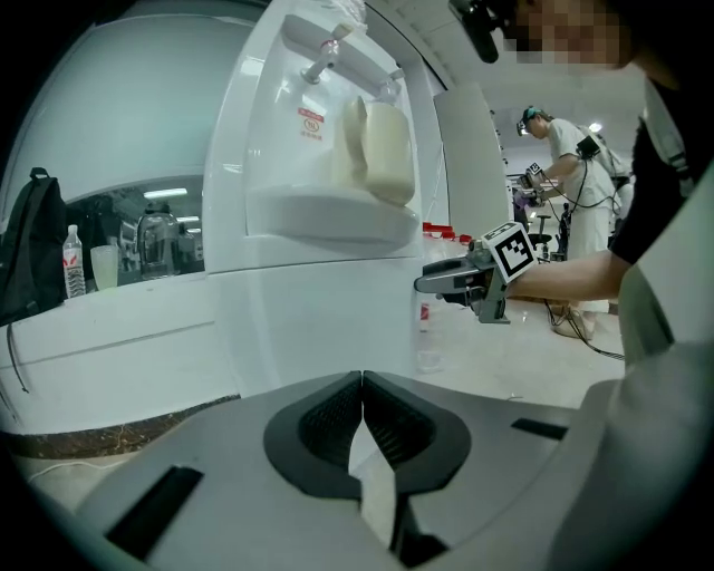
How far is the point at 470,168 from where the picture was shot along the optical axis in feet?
3.17

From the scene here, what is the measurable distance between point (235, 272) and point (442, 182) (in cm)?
149.5

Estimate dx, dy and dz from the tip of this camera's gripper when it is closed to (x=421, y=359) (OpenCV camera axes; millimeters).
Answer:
(213, 209, 447)

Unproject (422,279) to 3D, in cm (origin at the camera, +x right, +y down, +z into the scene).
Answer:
(10.1, -1.2, 26.2)

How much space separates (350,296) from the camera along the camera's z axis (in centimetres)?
17.1

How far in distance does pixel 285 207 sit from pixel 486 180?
4.733 feet

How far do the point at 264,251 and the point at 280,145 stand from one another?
11.4 centimetres

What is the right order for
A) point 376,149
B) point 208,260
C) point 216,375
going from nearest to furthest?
point 208,260
point 376,149
point 216,375

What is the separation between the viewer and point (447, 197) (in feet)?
3.73

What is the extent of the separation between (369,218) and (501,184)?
4.502ft

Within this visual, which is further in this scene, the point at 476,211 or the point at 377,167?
the point at 476,211

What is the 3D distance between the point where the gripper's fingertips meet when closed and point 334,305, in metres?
0.07

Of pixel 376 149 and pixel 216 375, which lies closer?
pixel 376 149

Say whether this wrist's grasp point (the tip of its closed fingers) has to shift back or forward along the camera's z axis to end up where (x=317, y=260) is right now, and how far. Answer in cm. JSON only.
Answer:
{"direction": "forward", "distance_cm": 2.8}

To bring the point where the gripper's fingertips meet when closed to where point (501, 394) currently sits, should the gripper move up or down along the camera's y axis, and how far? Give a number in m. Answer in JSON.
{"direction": "down", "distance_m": 0.285}

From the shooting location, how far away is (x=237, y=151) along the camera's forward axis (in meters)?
0.08

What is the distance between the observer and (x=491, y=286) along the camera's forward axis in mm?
218

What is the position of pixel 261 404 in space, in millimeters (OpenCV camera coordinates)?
(-44, 53, 61)

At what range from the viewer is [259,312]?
0.11 m

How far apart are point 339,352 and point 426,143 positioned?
1675 millimetres

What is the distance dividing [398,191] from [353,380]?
5.88 inches

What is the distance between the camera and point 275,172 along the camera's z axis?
126 mm

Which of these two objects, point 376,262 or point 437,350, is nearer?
point 376,262

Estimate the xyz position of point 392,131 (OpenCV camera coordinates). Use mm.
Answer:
(28, -135, 113)

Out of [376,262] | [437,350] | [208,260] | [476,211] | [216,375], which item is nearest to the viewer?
[208,260]

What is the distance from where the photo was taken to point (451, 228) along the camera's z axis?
1.647 feet

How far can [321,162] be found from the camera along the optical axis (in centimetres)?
15.9
